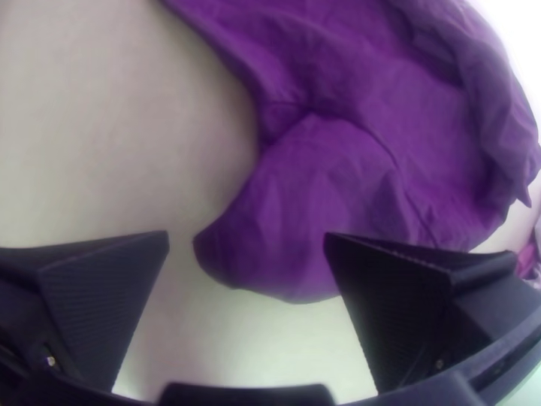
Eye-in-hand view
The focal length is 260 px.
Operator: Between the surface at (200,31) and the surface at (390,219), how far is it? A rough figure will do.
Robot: Approx. 168 mm
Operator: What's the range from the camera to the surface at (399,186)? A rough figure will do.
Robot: Approx. 135 mm
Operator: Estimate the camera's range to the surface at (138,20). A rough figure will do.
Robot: Approx. 138 mm
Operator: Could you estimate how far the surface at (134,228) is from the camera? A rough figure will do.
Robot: Approx. 149 mm
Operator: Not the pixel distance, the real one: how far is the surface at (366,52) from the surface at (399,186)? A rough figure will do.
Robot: Approx. 87 mm
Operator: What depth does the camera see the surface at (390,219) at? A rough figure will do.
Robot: Approx. 140 mm
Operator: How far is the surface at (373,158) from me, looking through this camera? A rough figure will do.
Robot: Approx. 130 mm
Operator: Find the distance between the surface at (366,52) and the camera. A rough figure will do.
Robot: Approx. 137 mm
